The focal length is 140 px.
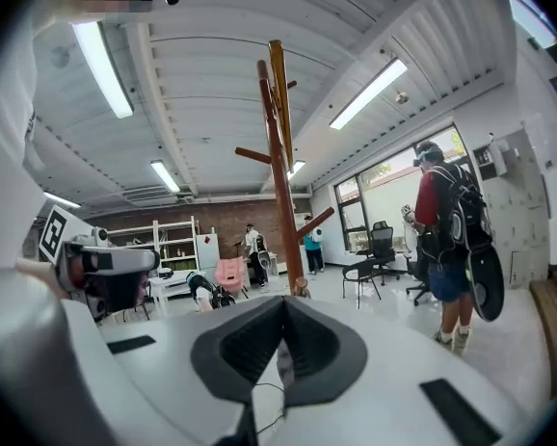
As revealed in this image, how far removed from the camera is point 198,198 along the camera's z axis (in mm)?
3810

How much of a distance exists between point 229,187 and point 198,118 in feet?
8.450

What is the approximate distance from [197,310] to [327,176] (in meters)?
4.695

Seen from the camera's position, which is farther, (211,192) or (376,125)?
(211,192)

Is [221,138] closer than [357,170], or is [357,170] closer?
[221,138]

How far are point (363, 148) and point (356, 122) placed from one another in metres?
1.023

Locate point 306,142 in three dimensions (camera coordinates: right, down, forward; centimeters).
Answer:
(54.1, -157.2, 258.7)

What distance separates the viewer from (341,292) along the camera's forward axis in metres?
2.324

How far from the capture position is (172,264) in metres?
3.205

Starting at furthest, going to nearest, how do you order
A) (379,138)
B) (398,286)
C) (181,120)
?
(379,138) → (398,286) → (181,120)

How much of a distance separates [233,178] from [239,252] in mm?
2134

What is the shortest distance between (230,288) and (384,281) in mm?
2975

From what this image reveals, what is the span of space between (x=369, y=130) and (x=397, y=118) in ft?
1.892

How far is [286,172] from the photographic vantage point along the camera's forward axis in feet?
1.017

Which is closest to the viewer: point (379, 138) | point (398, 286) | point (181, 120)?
point (181, 120)

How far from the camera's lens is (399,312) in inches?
50.18

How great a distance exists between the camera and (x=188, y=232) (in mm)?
3776

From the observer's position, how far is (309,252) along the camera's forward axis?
3.968 metres

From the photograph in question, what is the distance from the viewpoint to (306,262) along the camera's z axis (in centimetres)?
411.6

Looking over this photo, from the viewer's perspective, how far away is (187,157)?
2.403 m

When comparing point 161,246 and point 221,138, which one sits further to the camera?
point 161,246

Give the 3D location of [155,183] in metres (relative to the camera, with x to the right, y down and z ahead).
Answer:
(-2.963, -0.961, 2.880)

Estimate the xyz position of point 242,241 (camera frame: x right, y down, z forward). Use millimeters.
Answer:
(-1094, 553, 4320)
